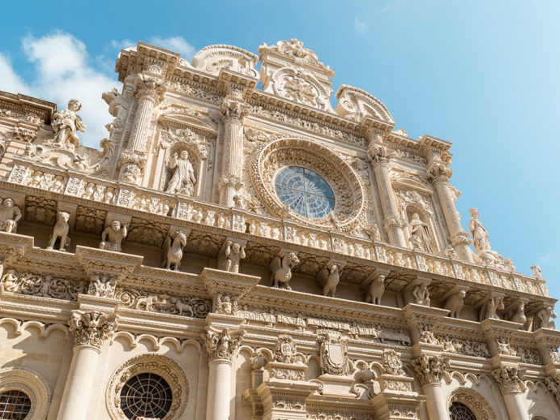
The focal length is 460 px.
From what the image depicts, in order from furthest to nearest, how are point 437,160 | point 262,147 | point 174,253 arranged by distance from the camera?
point 437,160, point 262,147, point 174,253

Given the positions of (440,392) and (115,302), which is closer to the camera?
(115,302)

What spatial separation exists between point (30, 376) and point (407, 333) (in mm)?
8204

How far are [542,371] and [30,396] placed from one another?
12091 millimetres

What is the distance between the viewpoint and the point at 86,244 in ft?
31.7

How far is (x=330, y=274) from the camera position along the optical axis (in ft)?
36.0

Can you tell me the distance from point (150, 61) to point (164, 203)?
598cm

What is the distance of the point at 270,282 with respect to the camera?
35.5ft

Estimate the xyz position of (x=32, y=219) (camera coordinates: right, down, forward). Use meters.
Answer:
(-5.02, 0.19, 9.34)

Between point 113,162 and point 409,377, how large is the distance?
8838 millimetres

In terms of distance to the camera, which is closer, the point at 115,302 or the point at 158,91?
the point at 115,302

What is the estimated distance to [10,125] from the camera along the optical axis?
474 inches

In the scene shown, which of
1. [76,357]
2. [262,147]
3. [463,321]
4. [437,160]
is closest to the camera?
[76,357]

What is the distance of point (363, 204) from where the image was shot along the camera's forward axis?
14657 mm

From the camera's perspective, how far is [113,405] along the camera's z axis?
7877 millimetres

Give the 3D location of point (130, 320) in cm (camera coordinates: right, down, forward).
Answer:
(-284, 209, 874)

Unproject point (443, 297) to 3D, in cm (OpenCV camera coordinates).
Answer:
(444, 236, 1257)

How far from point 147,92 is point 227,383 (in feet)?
27.8

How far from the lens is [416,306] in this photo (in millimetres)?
11287

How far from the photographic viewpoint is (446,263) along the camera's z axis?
12716 mm

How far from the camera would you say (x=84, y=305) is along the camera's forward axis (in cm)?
829

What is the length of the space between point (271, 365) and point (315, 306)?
213 cm
